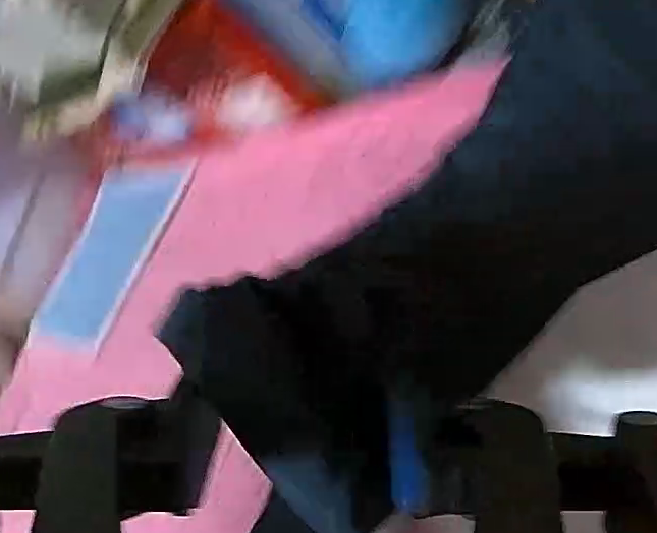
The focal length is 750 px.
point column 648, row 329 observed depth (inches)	11.5
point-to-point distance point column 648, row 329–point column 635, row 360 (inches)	0.6
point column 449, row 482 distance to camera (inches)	3.7
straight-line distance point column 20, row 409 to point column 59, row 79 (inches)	12.7
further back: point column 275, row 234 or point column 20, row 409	point column 20, row 409
